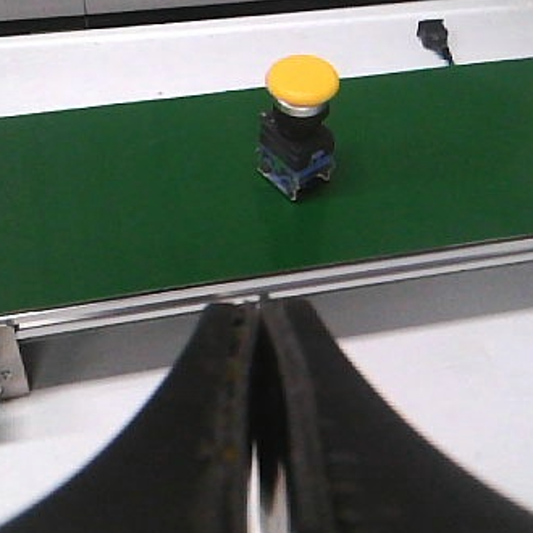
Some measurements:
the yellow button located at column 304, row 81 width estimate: 3.5 centimeters.
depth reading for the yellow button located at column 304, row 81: 38.9 centimeters.
